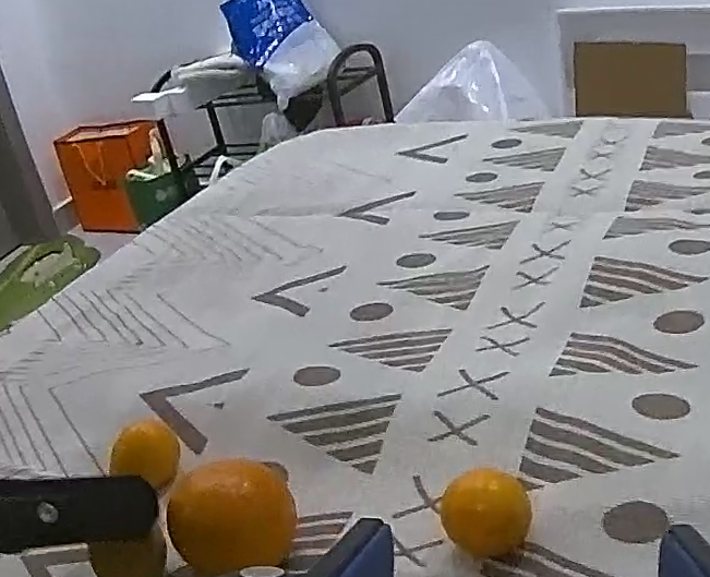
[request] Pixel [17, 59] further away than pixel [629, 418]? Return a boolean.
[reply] true
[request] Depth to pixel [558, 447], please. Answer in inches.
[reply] ~9.4 in
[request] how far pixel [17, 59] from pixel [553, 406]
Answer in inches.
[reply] ~107.5 in
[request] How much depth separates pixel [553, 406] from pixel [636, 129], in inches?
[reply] ~8.0 in
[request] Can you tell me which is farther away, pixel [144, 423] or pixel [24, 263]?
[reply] pixel [24, 263]
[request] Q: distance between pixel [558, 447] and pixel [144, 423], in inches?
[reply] ~5.7 in
